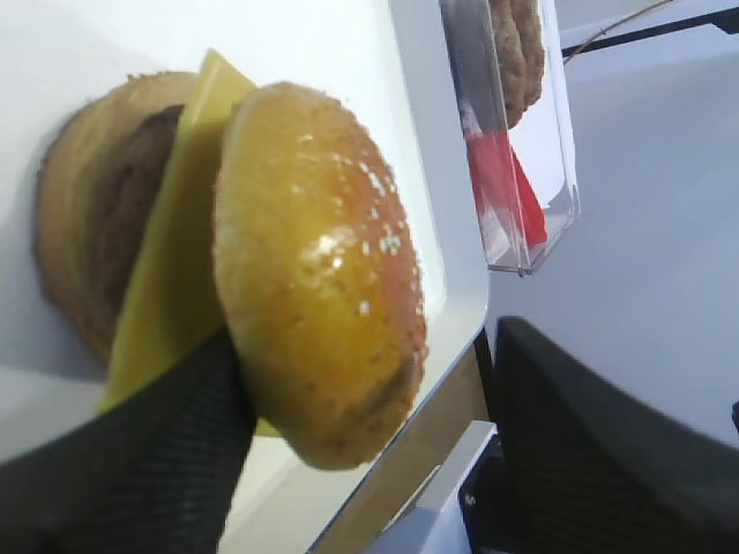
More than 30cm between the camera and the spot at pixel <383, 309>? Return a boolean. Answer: false
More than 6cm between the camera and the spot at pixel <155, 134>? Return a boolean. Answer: true
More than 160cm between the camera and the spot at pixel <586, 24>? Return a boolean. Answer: false
